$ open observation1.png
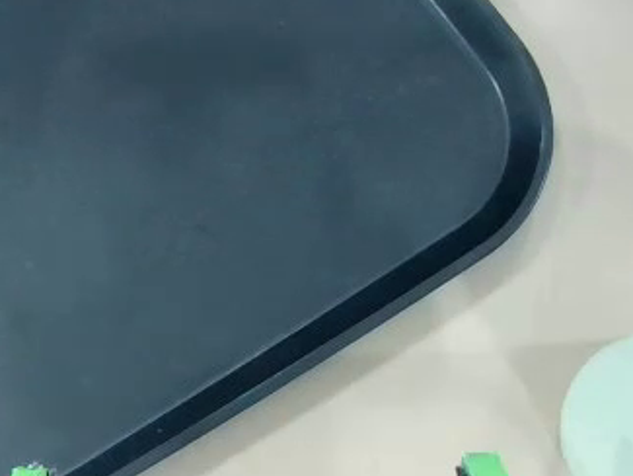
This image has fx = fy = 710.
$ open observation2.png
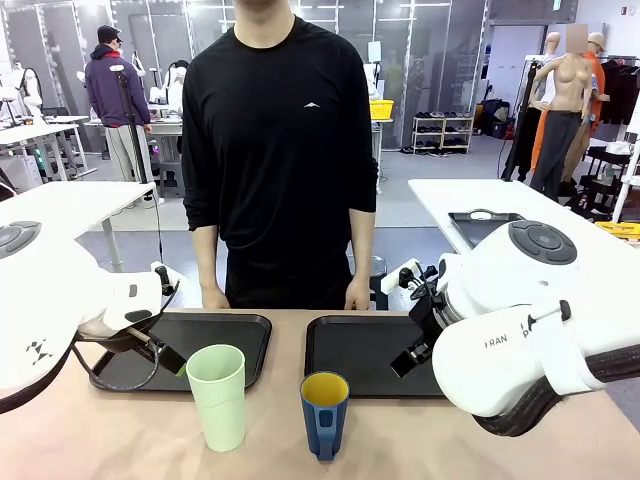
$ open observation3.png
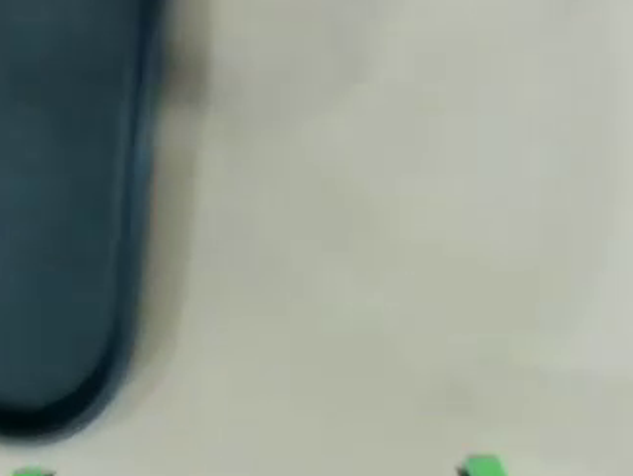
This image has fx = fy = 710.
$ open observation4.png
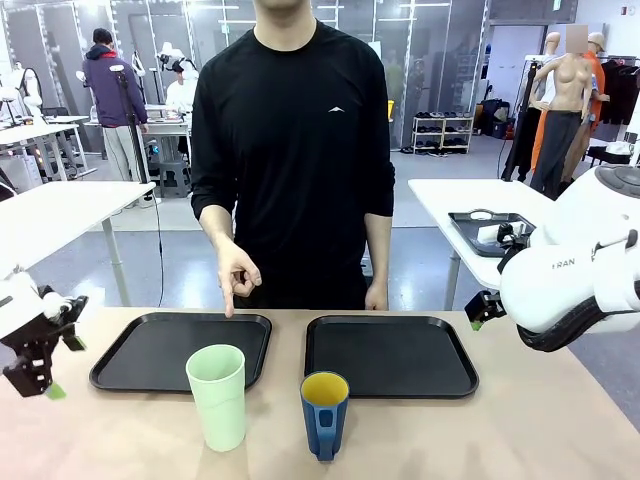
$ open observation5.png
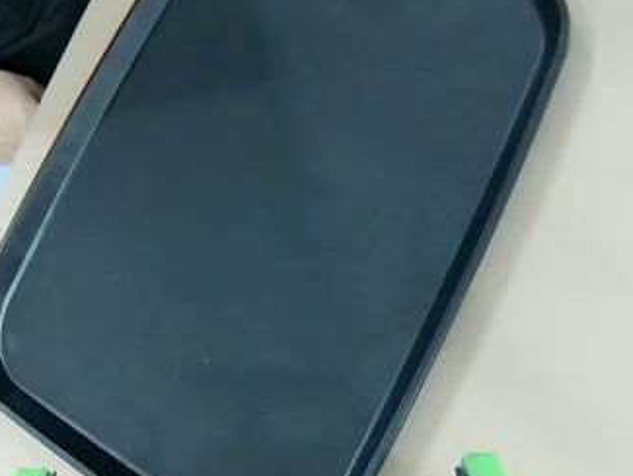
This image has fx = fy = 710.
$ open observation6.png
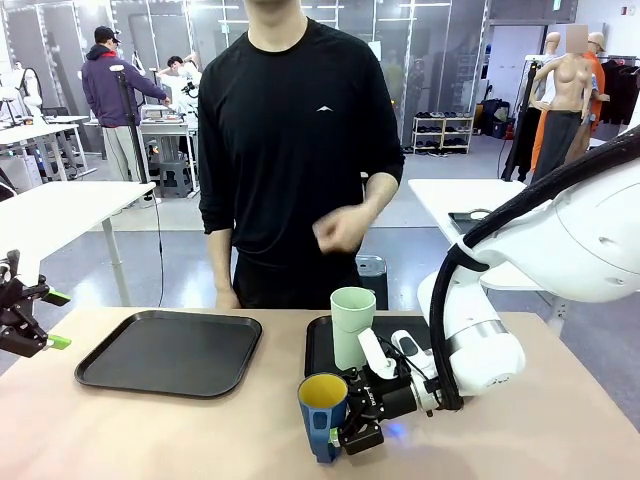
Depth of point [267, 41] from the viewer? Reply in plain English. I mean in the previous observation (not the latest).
I'd say 39.9cm.
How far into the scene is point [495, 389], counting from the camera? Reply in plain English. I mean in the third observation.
Around 24.0cm.
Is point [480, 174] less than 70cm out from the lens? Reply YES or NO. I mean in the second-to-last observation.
YES
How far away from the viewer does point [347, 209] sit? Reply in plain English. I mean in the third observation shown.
Roughly 23.9cm.
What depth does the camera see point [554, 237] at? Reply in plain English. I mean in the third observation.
That's 23.1cm.
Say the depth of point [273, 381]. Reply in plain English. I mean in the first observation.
23.6cm from the camera.
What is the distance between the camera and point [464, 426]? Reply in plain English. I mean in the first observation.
Its depth is about 24.6cm.
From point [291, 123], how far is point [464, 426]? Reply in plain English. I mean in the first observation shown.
~12.9cm
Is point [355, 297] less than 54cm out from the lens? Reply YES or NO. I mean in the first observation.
YES
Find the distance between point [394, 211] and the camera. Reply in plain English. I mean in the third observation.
Depth: 23.7cm.
